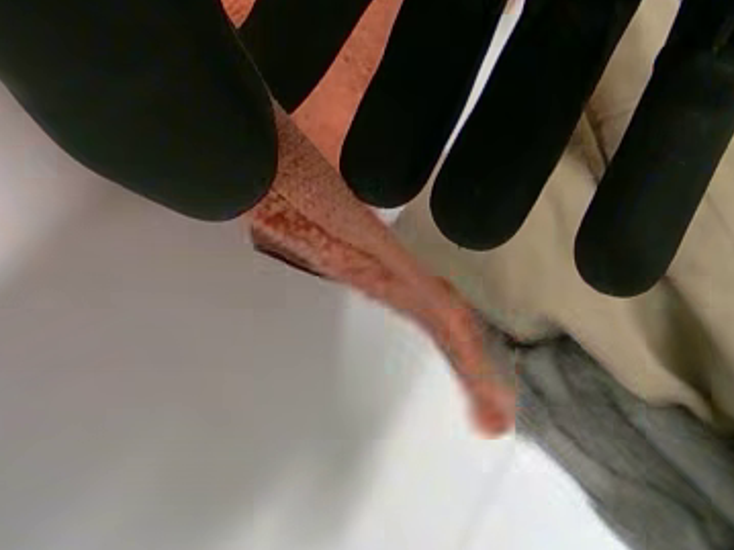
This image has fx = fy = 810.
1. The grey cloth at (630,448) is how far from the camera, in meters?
0.284 meters
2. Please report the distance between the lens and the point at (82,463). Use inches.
7.9 inches
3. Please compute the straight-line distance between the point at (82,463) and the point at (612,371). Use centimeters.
16.3 centimeters
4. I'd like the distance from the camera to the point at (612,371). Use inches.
10.3 inches
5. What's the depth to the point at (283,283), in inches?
10.3 inches
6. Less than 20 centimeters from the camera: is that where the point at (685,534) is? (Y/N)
N
